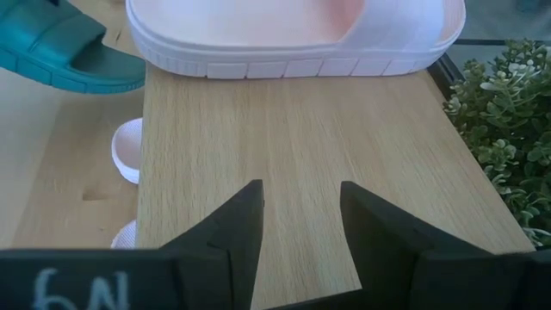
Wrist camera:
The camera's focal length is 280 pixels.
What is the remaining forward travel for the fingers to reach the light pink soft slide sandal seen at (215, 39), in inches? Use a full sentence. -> Measured along the approach axis, the fingertips are short of the light pink soft slide sandal seen at (215, 39) by 3.3 in.
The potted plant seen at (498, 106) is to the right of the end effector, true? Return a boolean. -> True
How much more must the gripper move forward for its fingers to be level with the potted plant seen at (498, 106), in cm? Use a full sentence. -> In the pointing direction, the distance still to close between the jaws and the potted plant seen at (498, 106) is 8.1 cm.
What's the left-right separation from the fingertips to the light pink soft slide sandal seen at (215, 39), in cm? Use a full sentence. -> With respect to the gripper tips, the lateral displacement of the light pink soft slide sandal seen at (215, 39) is 4.5 cm left.
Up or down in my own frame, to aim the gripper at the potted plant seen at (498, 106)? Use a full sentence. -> In the gripper frame, the vertical direction toward the potted plant seen at (498, 106) is up.
